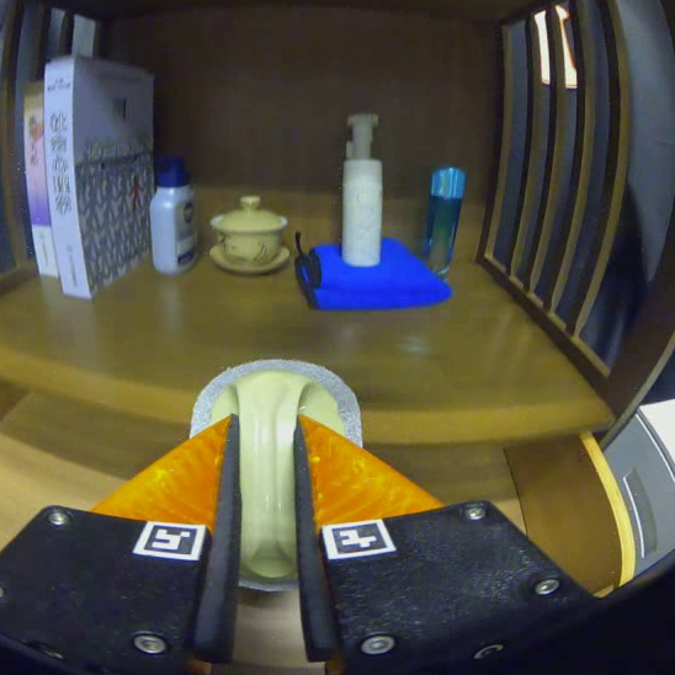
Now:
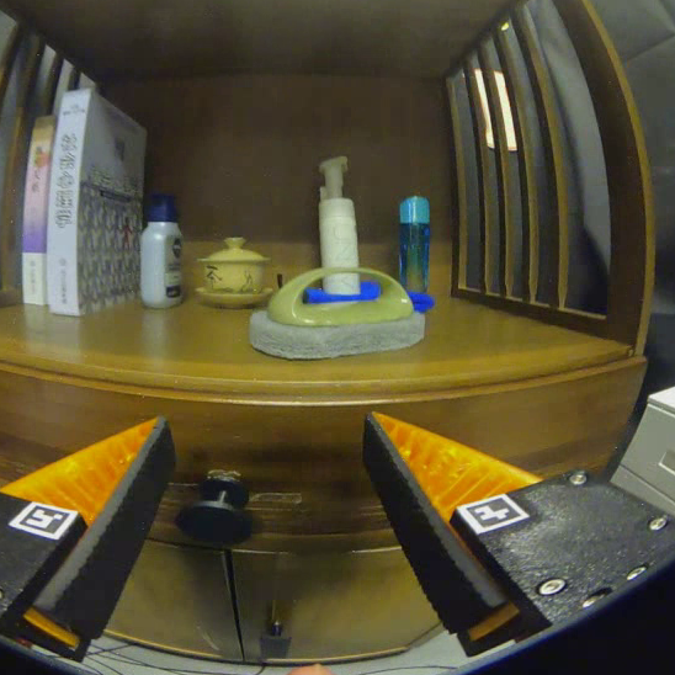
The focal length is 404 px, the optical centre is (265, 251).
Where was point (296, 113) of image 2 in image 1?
[325, 52]
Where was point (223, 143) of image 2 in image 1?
[242, 84]
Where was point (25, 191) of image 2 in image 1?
[24, 164]
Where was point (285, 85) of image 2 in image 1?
[313, 18]
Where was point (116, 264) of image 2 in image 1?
[127, 229]
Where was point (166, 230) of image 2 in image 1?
[176, 197]
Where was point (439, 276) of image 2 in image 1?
[466, 240]
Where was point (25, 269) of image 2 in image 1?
[36, 242]
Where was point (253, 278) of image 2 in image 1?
[267, 247]
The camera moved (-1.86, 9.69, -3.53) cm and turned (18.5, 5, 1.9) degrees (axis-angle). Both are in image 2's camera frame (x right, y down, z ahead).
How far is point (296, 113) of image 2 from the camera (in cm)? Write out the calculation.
Same point in image 1: (325, 52)
Lens distortion: too large to triangulate
Depth by eye: about 54.9 cm
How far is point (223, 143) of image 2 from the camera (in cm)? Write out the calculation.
Same point in image 1: (242, 84)
Lens distortion: too large to triangulate
Depth by eye: about 55.4 cm
